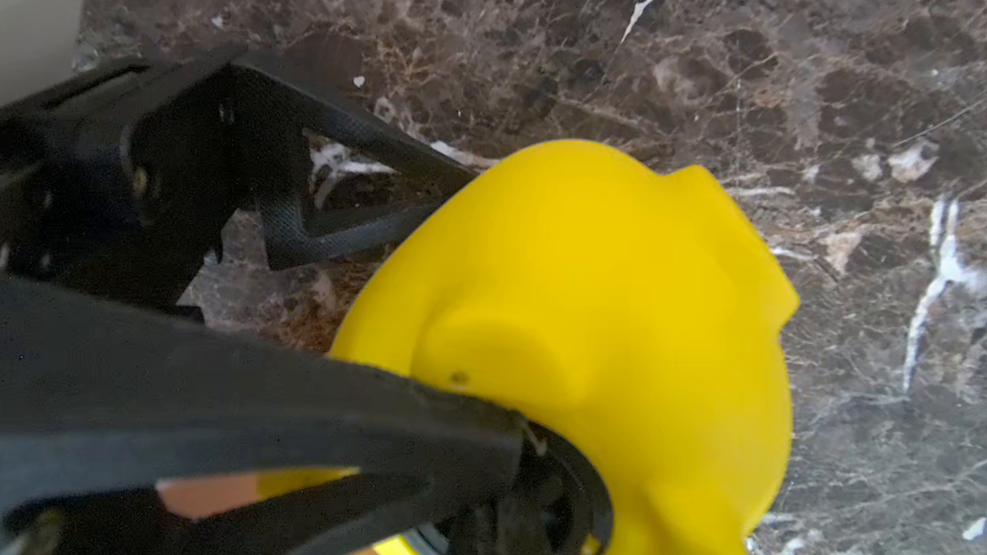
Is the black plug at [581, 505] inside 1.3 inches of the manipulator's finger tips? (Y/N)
Y

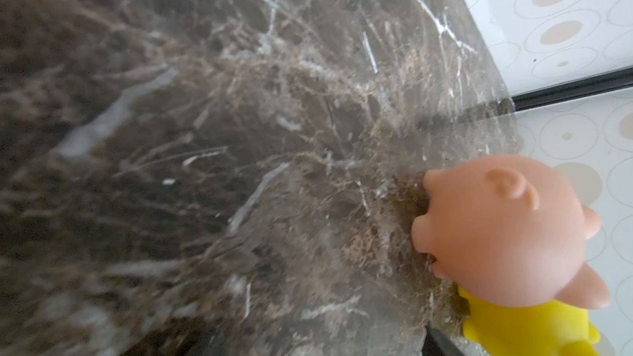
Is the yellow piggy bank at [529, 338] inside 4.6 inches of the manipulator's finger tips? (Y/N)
N

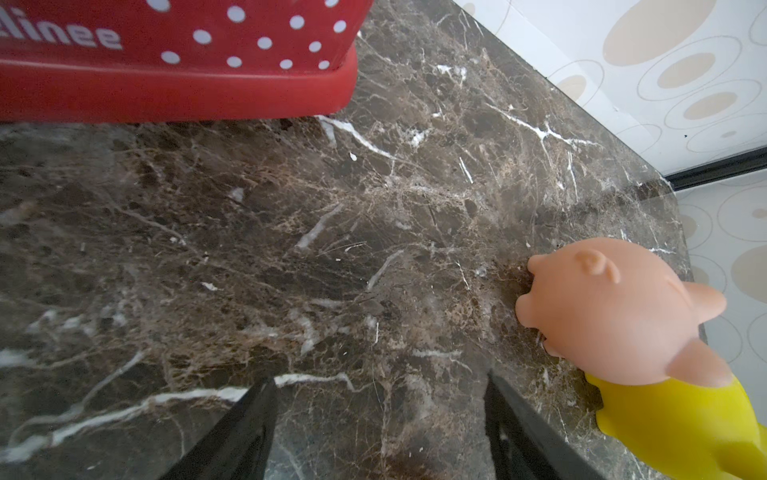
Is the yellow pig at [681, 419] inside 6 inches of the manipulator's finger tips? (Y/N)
N

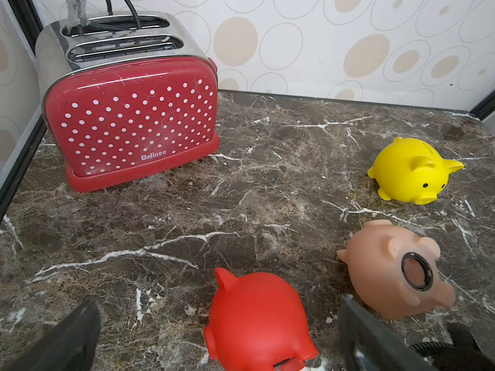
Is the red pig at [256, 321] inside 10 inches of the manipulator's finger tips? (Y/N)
Y

